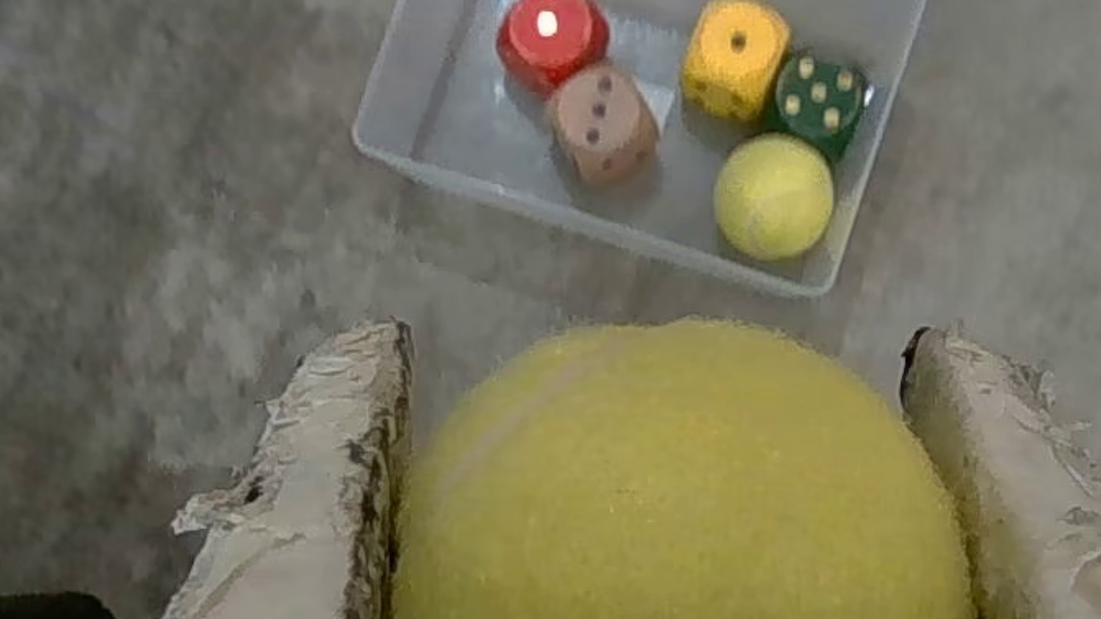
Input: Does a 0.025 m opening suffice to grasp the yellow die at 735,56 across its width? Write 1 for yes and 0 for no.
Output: 0
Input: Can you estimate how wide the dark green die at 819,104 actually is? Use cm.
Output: 4.9 cm or so.
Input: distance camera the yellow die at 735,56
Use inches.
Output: The depth is 22.3 in.
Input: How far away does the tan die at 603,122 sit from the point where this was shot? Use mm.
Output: It's 570 mm away.
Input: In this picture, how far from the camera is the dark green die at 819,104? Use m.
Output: Its depth is about 0.561 m.
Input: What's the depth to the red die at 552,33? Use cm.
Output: 57.4 cm, roughly.
